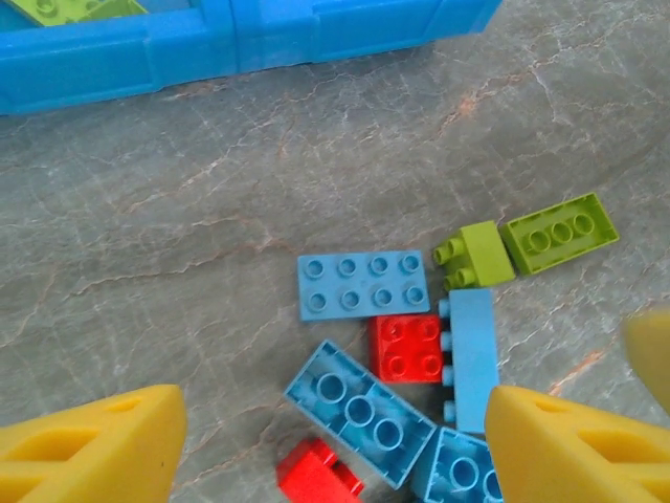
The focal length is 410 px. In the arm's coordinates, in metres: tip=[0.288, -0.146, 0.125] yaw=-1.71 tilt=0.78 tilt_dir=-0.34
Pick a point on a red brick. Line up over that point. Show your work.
Red brick: at (317, 472)
Spot straight below the gripper: (297, 394)
Gap right in the picture ≈ 0.007 m
Gap up in the picture ≈ -0.029 m
Picture right, in the arm's axes = (cos(yaw), sin(yaw)) = (cos(-1.71), sin(-1.71)) = (-0.139, -0.990)
Picture up, in the arm's axes = (-sin(yaw), cos(yaw)) = (0.990, -0.139)
Move = gap right × picture right + gap up × picture up = 0.007 × (-0.139, -0.990) + (-0.029) × (0.990, -0.139) = (-0.030, -0.003) m
Target = tip + move = (0.288, -0.146) + (-0.030, -0.003) = (0.258, -0.149) m
Length of the move = √((-0.030)² + (-0.003)²) = 0.030 m
Lined up before moving (within 0.02 m)? 0.030 ≥ 0.02, so no
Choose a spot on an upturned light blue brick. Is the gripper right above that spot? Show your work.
Upturned light blue brick: at (361, 410)
Spot straight below the gripper: (297, 394)
Gap right in the picture ≈ 0.029 m
Gap up in the picture ≈ -0.007 m
Picture right, in the arm's axes = (cos(yaw), sin(yaw)) = (cos(-1.71), sin(-1.71)) = (-0.139, -0.990)
Picture up, in the arm's axes = (-sin(yaw), cos(yaw)) = (0.990, -0.139)
Move = gap right × picture right + gap up × picture up = 0.029 × (-0.139, -0.990) + (-0.007) × (0.990, -0.139) = (-0.011, -0.028) m
Target = tip + move = (0.288, -0.146) + (-0.011, -0.028) = (0.277, -0.174) m
Length of the move = √((-0.011)² + (-0.028)²) = 0.030 m
Lined up (within 0.02 m)? 0.030 ≥ 0.02, so no
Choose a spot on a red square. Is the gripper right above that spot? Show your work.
Red square: at (409, 348)
Spot straight below the gripper: (297, 394)
Gap right in the picture ≈ 0.053 m
Gap up in the picture ≈ 0.021 m
Picture right, in the arm's axes = (cos(yaw), sin(yaw)) = (cos(-1.71), sin(-1.71)) = (-0.139, -0.990)
Picture up, in the arm's axes = (-sin(yaw), cos(yaw)) = (0.990, -0.139)
Move = gap right × picture right + gap up × picture up = 0.053 × (-0.139, -0.990) + 0.021 × (0.990, -0.139) = (0.013, -0.055) m
Target = tip + move = (0.288, -0.146) + (0.013, -0.055) = (0.301, -0.201) m
Length of the move = √(0.013² + (-0.055)²) = 0.057 m
Lined up (within 0.02 m)? 0.057 ≥ 0.02, so no
